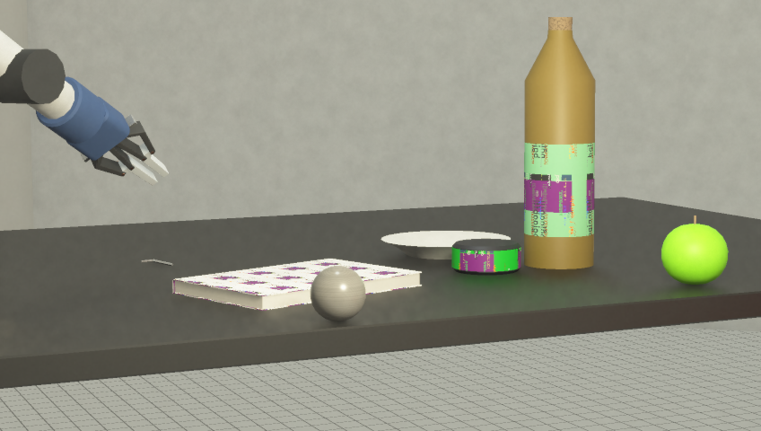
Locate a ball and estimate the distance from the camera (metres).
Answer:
(337, 294), 1.549 metres

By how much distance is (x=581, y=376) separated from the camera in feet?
14.065

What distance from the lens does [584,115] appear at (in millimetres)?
1917

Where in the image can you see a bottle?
[559, 154]

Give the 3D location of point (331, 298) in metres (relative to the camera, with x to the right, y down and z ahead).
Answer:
(-0.049, 0.083, 1.550)

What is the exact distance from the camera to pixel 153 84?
5.485 meters

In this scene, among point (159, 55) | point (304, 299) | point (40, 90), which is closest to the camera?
point (304, 299)

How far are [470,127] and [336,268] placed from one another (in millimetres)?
3613

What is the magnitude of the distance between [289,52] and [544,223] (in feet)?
11.386

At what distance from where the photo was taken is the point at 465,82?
16.844ft

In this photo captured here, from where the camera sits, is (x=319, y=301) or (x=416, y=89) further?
(x=416, y=89)

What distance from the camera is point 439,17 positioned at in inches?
202.27

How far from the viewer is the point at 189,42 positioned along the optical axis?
213.55 inches

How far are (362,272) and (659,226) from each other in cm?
71.4

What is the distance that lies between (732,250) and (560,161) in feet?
1.064

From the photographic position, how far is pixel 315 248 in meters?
2.141

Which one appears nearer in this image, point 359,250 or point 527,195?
point 527,195

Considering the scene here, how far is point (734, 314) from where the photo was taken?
173.8 centimetres

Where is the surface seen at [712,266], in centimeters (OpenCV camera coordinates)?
(37.8, 5.8, 176.9)
